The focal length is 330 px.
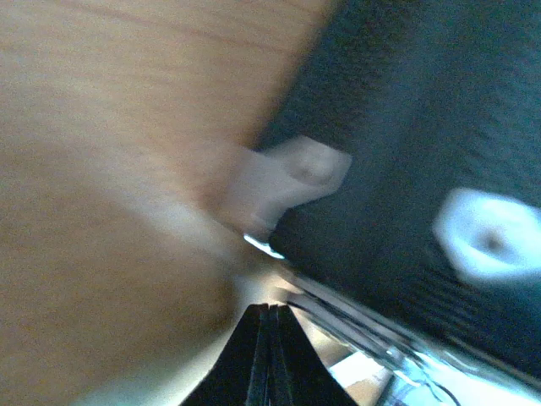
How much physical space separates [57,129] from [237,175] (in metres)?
0.036

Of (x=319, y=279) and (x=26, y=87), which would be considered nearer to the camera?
(x=26, y=87)

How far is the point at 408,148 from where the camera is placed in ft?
0.206

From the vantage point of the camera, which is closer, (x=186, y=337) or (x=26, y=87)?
(x=26, y=87)

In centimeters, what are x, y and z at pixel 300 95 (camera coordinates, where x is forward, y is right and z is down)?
(7.4, 0.7, -2.4)

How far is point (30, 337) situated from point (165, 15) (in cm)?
4.8

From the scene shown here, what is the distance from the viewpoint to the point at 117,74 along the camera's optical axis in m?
0.043

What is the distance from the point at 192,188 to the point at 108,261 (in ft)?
0.061

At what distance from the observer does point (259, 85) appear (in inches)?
2.55

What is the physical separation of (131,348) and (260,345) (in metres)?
0.026

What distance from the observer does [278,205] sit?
6.8 centimetres

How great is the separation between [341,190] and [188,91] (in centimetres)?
3.3

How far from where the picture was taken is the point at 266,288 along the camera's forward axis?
0.307 feet

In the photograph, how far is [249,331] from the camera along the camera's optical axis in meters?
0.073

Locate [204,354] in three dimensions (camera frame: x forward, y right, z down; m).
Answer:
(0.083, -0.016, 0.038)

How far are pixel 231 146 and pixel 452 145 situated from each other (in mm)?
41

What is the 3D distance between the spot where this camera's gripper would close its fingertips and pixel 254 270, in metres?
0.020

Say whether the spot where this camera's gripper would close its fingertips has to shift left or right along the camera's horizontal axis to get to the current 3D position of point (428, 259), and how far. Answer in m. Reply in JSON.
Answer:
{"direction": "right", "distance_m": 0.028}

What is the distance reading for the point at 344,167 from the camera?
65 millimetres

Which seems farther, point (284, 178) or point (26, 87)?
point (284, 178)

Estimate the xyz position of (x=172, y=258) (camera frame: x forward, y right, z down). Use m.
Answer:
(0.062, -0.018, 0.010)

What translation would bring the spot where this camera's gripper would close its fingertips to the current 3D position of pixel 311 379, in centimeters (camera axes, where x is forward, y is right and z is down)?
(-4.0, 0.7, -0.5)

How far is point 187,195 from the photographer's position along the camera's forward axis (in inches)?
2.36

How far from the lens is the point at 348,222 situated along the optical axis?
6.3 cm
